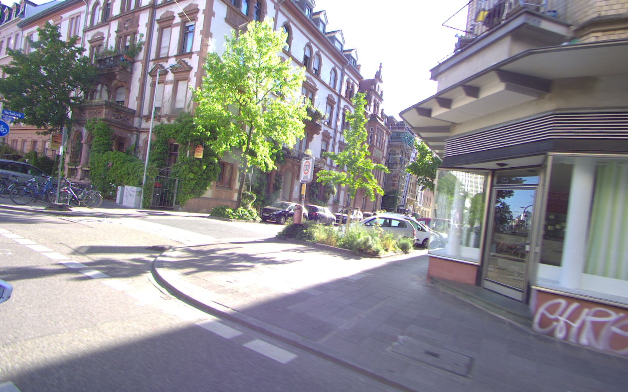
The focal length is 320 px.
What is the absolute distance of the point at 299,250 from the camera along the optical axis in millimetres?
10307

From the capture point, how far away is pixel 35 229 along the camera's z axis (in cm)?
804

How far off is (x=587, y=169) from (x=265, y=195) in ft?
71.3

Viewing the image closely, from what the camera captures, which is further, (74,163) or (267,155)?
(74,163)

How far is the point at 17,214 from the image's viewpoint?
10.5 metres

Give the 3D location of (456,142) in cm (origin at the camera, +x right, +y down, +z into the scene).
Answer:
(310, -132, 710)

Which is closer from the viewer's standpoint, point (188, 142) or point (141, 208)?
point (141, 208)

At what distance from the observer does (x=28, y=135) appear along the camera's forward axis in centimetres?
3094

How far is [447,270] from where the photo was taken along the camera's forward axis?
7309 millimetres

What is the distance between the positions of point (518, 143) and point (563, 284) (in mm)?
2319

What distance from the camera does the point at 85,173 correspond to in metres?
21.1

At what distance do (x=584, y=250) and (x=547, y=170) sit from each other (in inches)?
58.7

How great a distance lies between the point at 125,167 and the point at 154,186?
2.66 metres

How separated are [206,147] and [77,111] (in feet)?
34.0

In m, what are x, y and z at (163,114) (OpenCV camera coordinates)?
(-9.52, -5.48, 20.23)

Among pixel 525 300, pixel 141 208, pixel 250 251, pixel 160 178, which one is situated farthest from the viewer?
pixel 160 178

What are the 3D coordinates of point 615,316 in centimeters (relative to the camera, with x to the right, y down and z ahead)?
(411, 147, 443)

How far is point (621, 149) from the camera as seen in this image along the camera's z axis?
14.8ft

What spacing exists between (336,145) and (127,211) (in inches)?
882

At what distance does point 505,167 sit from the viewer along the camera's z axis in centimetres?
637

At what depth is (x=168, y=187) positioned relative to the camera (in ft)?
61.3

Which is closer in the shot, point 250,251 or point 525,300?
point 525,300

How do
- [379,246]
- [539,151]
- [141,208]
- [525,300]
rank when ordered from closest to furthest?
[539,151], [525,300], [379,246], [141,208]
